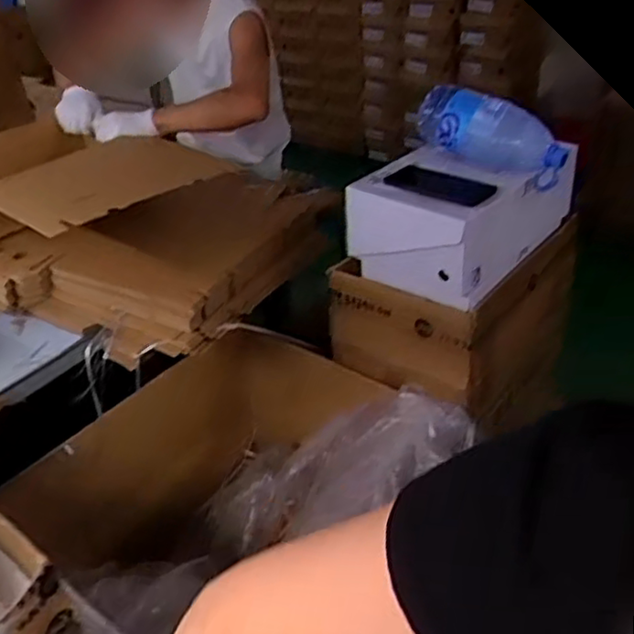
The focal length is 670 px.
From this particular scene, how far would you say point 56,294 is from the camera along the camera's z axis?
3.775ft

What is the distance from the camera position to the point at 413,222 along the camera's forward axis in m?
0.961

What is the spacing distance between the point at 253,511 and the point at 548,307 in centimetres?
65.2

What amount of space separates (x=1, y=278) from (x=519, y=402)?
94.3cm

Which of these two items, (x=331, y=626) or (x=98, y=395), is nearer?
(x=331, y=626)

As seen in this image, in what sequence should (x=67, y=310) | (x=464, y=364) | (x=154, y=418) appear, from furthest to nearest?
(x=154, y=418), (x=67, y=310), (x=464, y=364)

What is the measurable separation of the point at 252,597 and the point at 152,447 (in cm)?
114.0

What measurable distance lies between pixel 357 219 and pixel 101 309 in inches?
17.67

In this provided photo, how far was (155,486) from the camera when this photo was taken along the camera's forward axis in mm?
1267

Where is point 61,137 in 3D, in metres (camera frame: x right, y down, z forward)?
(-0.546, -0.384, 1.429)

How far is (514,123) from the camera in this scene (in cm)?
105.2

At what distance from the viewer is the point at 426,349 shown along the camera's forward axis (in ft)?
3.461

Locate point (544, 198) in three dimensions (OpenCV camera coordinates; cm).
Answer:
(35.8, -18.5, 104.8)

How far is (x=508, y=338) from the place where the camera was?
113.1 cm

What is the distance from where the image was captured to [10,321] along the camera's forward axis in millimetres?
1152

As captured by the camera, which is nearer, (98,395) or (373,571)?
(373,571)

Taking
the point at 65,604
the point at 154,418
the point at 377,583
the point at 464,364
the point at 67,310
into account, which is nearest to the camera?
the point at 377,583

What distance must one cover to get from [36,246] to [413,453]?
2.458 ft

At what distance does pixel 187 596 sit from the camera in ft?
3.045

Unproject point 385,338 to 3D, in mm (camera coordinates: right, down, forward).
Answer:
(113, 34, 1094)

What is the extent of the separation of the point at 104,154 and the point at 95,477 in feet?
2.028

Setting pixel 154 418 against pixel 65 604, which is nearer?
pixel 65 604

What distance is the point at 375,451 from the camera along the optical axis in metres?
1.026
